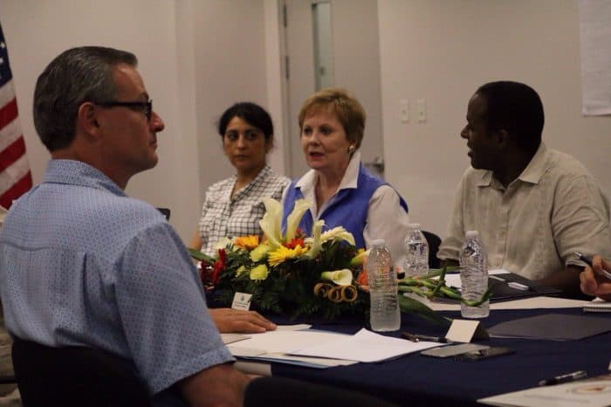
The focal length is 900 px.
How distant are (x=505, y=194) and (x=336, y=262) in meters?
1.14

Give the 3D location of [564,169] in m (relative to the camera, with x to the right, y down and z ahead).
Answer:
(0.95, -0.13, 3.32)

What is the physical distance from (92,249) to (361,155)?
195 inches

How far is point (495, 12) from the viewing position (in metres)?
5.50

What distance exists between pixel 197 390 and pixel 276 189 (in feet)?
9.05

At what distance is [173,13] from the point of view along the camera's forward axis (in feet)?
21.7

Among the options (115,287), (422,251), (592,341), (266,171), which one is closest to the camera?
(115,287)

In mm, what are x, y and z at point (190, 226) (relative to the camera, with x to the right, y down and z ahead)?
(-853, 172, 6711)

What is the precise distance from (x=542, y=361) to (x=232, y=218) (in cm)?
264

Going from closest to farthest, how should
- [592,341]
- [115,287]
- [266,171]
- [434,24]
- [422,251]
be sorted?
[115,287]
[592,341]
[422,251]
[266,171]
[434,24]

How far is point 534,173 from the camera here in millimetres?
3355

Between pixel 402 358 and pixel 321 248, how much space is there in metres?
0.64

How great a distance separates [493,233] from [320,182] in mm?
723

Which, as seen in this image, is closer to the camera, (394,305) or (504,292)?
(394,305)

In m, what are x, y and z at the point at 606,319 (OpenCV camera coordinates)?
(0.75, 0.29, 2.27)

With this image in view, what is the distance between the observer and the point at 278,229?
2.65 meters

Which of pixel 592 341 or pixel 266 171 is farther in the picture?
pixel 266 171

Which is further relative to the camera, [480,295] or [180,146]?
[180,146]

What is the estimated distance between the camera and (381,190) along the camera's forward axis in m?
3.45

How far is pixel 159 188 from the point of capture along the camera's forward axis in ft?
21.5

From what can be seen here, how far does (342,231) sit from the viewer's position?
2.60m

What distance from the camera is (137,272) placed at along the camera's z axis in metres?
1.60

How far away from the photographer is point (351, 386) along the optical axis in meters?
1.79
